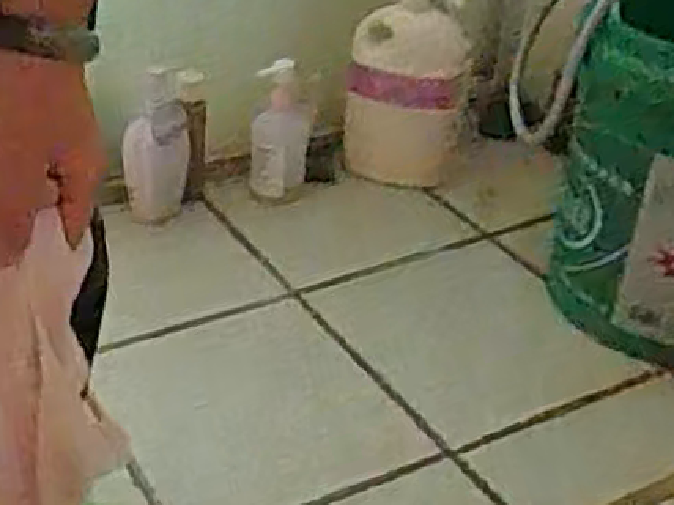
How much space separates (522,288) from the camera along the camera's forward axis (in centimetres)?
134.9

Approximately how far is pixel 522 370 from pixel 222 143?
467mm

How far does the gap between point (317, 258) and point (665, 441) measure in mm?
558

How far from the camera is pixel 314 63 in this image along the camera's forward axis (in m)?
1.41

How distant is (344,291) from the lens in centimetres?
146.6

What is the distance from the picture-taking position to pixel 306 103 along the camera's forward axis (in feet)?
4.59

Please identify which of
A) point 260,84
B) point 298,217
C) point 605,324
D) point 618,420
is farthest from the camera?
point 298,217

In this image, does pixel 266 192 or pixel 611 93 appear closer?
pixel 611 93

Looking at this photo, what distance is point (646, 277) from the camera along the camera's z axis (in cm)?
116.9

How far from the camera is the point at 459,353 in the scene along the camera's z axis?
1.36 m

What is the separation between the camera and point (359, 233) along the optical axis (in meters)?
1.49

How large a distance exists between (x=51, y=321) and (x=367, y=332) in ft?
3.18

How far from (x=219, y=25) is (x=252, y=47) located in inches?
2.10

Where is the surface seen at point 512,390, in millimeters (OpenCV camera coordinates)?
(206, 166, 1303)

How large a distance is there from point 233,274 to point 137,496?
444mm

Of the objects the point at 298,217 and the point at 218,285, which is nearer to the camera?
the point at 218,285

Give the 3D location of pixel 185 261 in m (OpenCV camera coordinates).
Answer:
(-0.198, 0.013, 1.329)

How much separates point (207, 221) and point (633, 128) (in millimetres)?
525

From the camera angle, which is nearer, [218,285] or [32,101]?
[32,101]

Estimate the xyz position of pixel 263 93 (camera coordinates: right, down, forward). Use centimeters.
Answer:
(-9.7, -21.1, 135.6)

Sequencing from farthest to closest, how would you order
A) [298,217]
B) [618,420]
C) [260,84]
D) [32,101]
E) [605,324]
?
[298,217] > [260,84] > [605,324] > [618,420] > [32,101]

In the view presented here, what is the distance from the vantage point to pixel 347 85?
56.70 inches

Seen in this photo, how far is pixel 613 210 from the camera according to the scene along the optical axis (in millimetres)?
1145
